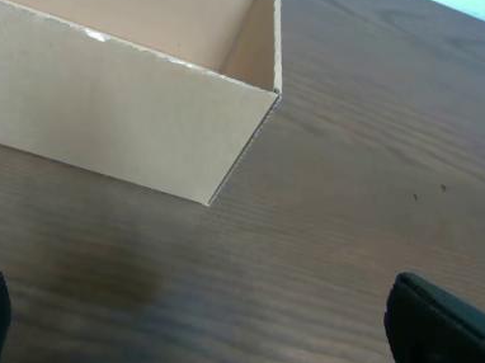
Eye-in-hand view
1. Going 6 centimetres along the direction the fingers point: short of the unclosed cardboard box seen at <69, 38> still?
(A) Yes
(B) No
A
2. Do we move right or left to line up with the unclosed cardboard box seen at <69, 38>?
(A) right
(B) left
B
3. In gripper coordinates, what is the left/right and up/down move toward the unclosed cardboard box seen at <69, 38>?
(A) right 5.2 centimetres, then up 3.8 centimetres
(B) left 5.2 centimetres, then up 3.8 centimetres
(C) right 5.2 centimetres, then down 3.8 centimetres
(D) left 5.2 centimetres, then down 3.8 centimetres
B
